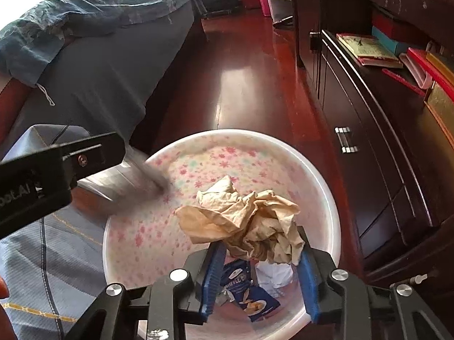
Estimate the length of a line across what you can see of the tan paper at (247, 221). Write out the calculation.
Physical span ≈ 5.2 cm
Endpoints: (198, 205), (302, 239)
Span in the image = √((302 − 198)² + (239 − 205)²) = 109 px
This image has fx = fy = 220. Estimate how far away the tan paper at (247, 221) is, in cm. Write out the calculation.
Depth = focal length × physical span / span in the image = 220 × 5.2 / 109 = 10.5 cm
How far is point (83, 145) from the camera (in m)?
0.082
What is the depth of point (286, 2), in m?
1.278
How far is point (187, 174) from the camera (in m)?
0.265
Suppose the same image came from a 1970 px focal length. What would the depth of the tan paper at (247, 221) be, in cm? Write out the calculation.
Depth = focal length × physical span / span in the image = 1970 × 5.2 / 109 = 94.0 cm
